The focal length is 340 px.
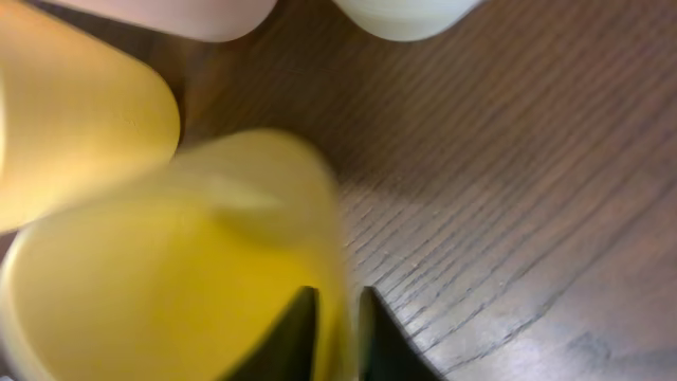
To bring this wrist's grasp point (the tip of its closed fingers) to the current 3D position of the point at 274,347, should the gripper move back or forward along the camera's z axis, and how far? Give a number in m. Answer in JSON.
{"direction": "back", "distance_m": 0.029}

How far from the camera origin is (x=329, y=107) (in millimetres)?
145

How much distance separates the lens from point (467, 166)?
0.14 meters

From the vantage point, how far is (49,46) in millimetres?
89

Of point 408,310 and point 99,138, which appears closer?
point 99,138

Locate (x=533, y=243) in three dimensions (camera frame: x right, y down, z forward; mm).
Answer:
(81, 22, 140)

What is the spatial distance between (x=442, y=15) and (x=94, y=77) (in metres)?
0.12

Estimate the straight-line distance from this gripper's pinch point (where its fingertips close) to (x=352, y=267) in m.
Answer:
0.06

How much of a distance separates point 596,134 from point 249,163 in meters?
0.14

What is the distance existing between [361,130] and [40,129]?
10.4cm

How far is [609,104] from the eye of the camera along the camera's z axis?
12.8 centimetres

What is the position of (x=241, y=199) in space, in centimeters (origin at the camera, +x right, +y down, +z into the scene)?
(-4.0, 0.4, 14.7)

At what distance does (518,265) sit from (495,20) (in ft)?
0.32

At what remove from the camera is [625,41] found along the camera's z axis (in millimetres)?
124

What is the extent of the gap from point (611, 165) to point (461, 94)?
0.06 meters

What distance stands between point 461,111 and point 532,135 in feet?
0.10

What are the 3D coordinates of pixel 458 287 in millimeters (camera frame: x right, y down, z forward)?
(53, 42, 148)

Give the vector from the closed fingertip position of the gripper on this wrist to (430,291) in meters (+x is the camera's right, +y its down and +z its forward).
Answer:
(0.042, 0.010, 0.055)

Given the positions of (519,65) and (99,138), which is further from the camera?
(519,65)

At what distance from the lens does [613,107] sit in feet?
0.42

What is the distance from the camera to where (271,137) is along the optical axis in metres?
0.15

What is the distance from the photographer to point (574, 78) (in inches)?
5.06

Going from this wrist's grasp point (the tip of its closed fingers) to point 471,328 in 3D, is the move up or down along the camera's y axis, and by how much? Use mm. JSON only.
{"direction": "down", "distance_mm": 26}

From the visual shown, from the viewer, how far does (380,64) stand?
0.14m

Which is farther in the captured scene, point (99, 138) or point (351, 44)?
point (351, 44)
